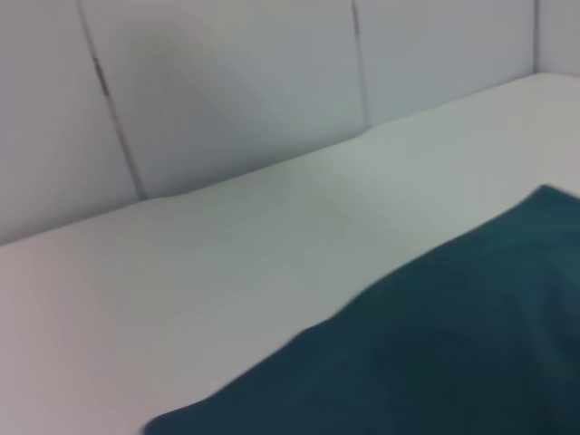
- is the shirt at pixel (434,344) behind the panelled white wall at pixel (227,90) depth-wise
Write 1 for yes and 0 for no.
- 0
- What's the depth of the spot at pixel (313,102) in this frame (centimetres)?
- roughly 88 centimetres
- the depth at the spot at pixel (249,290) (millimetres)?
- roughly 559 millimetres
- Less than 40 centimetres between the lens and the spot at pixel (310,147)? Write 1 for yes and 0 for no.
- 0
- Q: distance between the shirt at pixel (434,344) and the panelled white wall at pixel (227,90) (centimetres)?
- roughly 52 centimetres
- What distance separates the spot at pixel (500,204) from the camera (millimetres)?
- roughly 625 millimetres
